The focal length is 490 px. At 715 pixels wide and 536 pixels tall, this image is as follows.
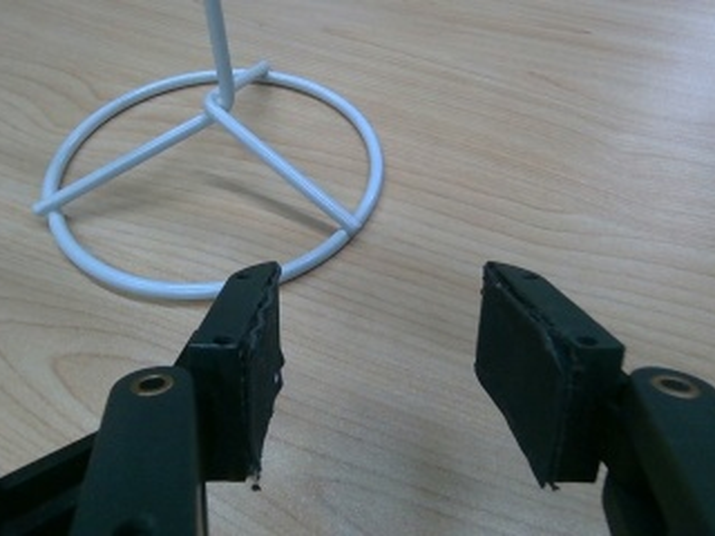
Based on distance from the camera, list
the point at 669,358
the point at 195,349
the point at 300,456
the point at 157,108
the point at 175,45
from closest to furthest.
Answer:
1. the point at 195,349
2. the point at 300,456
3. the point at 669,358
4. the point at 157,108
5. the point at 175,45

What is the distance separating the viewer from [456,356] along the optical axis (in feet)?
0.49

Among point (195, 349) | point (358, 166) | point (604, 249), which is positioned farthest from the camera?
point (358, 166)

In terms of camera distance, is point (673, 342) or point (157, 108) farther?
point (157, 108)

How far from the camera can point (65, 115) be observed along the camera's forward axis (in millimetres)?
220

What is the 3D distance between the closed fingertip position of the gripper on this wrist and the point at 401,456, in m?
0.05

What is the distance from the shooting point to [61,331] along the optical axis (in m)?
0.15

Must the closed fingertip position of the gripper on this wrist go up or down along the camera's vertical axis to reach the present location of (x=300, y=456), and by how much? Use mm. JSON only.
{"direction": "down", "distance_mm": 45}

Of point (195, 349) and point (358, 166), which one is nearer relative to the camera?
point (195, 349)

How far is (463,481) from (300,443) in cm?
4.4

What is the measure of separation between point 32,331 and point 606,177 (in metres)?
0.22

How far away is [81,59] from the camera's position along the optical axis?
0.821ft

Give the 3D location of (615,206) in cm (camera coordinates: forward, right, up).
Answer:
(19.3, 10.0, 2.4)

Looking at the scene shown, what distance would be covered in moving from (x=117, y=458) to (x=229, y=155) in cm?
17.0

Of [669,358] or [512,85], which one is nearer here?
[669,358]

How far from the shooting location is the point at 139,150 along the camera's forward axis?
178 mm

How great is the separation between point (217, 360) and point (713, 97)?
0.28 m

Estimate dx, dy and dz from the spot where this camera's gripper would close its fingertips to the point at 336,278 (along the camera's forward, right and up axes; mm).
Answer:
(54, -12, 3)

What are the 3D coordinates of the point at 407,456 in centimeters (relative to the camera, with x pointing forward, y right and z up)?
(13.2, 1.3, -5.1)

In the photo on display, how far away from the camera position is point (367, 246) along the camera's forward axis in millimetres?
176

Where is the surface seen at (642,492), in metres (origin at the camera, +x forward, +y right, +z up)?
(0.064, 0.037, -0.029)

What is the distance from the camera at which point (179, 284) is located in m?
0.16

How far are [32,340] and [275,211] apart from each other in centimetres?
9.2

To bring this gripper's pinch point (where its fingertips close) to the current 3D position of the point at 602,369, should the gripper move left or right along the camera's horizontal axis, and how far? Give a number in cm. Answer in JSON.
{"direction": "right", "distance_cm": 3.0}

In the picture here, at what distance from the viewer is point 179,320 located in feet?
0.51

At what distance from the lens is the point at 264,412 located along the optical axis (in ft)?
0.27

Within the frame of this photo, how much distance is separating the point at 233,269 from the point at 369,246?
4.9 centimetres
